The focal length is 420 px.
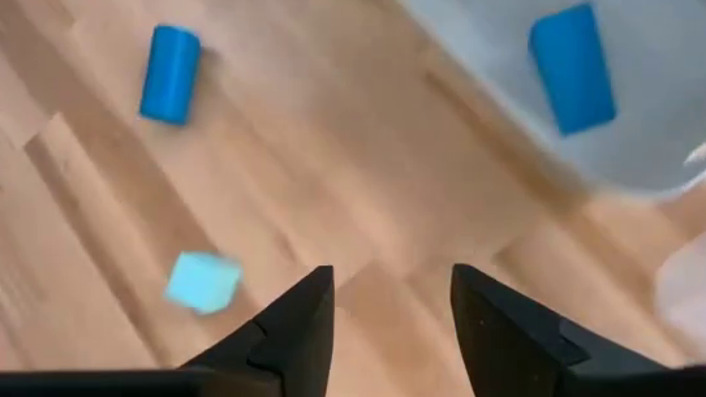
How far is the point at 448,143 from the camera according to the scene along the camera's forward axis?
0.263m

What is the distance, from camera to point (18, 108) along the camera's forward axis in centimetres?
34.4

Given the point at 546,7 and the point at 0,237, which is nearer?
the point at 546,7

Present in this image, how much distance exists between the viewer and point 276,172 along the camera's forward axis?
28.6 centimetres

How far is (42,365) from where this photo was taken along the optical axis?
31.6 centimetres

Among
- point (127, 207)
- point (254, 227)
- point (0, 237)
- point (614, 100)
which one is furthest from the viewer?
point (0, 237)

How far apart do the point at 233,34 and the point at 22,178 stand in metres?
0.208

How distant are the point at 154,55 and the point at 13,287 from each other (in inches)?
8.53

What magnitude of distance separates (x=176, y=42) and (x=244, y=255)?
15.0cm

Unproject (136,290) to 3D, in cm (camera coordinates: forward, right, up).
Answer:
(30.3, -15.6, -6.7)

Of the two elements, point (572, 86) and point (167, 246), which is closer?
point (572, 86)

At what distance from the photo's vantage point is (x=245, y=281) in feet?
0.932

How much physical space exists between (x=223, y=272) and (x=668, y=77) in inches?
11.23

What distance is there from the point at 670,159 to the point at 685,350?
0.106 m

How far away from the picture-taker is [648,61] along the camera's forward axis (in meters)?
0.237

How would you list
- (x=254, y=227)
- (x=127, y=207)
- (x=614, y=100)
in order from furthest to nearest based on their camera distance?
(x=127, y=207), (x=254, y=227), (x=614, y=100)

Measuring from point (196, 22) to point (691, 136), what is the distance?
32.6 cm

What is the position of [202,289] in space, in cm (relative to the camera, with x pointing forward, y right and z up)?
(26.1, -9.3, -5.7)

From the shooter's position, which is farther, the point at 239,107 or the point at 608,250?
the point at 239,107

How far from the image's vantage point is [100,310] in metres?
0.308

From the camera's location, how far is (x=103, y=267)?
31.1cm

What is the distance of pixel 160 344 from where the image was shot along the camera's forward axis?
29.4cm

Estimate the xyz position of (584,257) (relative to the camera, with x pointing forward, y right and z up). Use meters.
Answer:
(0.241, 0.134, -0.034)
